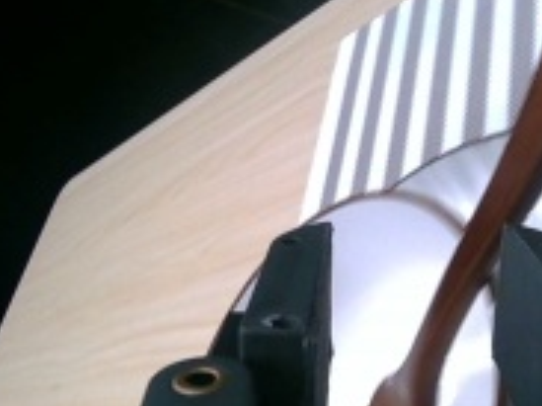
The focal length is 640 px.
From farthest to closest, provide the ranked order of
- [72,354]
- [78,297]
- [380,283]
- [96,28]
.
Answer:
[96,28] > [78,297] > [72,354] > [380,283]

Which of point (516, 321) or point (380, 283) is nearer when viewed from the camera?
point (516, 321)

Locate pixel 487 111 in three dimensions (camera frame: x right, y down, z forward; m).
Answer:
(0.093, -0.039, 0.267)

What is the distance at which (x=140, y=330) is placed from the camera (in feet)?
1.430

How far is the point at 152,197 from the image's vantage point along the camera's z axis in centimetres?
53.5

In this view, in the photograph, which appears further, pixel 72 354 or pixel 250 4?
pixel 250 4

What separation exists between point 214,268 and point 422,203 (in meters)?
0.253

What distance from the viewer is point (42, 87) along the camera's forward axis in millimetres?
1407

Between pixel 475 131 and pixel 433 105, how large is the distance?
0.036 m

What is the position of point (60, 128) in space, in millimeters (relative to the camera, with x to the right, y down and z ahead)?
(-436, -154, 1421)

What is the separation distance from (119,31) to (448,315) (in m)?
1.508

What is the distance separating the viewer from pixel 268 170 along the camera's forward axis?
1.314 ft

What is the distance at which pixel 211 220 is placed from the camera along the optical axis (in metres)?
0.428

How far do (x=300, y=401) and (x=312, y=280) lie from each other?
0.72 inches

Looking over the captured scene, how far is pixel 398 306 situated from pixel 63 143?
1.330 meters

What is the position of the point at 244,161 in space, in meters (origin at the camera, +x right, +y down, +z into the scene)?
(-0.016, -0.027, 0.432)

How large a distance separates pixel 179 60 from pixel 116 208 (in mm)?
1077

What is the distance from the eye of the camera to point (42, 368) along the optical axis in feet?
1.801

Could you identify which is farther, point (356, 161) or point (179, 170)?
point (179, 170)

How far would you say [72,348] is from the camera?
51.6 cm

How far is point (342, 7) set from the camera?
1.394 ft

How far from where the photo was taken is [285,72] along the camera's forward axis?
17.58 inches

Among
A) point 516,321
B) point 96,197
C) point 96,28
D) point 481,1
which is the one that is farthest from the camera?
point 96,28
